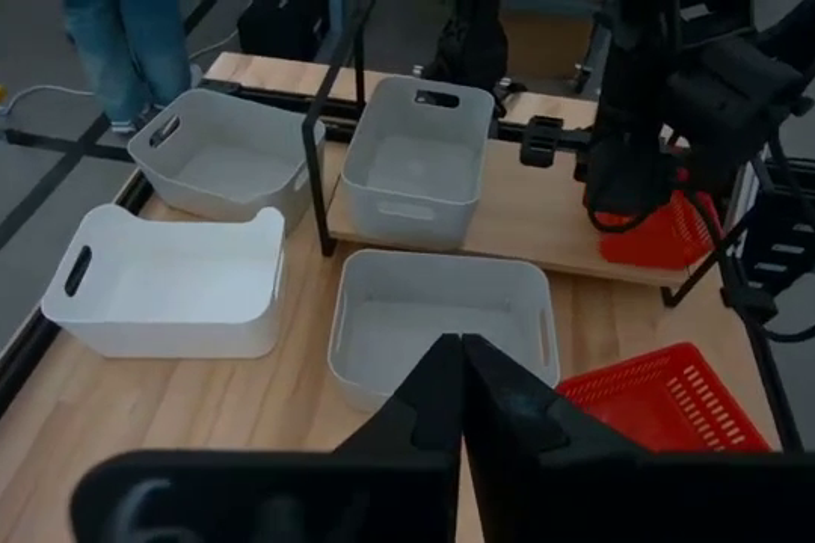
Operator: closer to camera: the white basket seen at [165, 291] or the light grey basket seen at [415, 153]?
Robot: It's the white basket.
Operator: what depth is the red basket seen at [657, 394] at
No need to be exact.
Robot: Estimated at 49cm.
